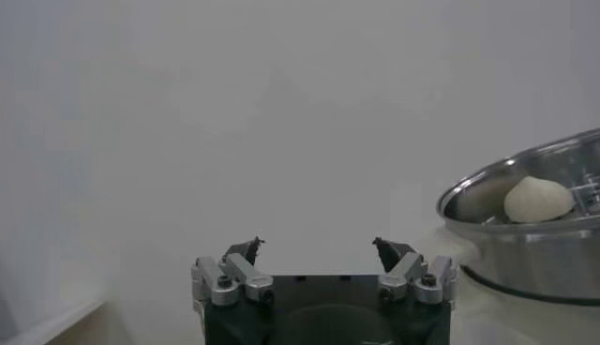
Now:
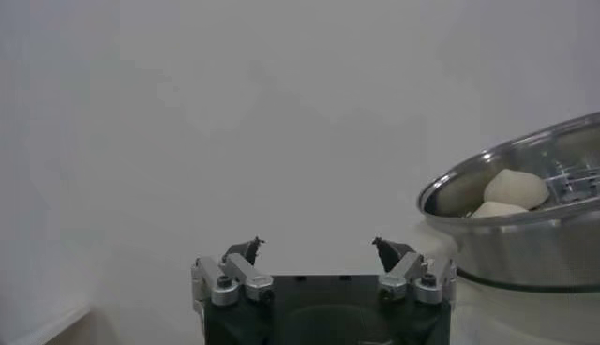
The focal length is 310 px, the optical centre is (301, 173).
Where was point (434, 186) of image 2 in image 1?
[454, 190]
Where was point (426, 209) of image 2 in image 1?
[446, 214]
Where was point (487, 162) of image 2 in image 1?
[511, 168]
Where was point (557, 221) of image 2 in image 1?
[587, 232]
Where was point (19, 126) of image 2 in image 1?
[44, 119]
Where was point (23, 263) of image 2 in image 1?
[43, 253]
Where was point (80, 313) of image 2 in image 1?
[94, 305]
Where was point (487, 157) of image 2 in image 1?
[510, 163]
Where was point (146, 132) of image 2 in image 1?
[165, 129]
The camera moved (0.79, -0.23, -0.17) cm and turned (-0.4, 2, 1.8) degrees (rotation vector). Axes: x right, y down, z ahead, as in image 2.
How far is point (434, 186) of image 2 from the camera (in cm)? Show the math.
Same point in image 1: (454, 190)
Lens distortion: small
Corrected for the turn = (454, 190) rotated by (0.4, -2, -1.8) degrees = (441, 183)
Shift in x = 441 - 434 = 7 px, too small to triangulate
Depth ≈ 42.5 cm
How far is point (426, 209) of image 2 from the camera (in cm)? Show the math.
Same point in image 1: (446, 214)
Lens distortion: small
Corrected for the turn = (446, 214) rotated by (0.4, -2, -1.8) degrees = (434, 207)
Shift in x = 434 - 426 = 8 px, too small to triangulate
Depth ≈ 37.6 cm
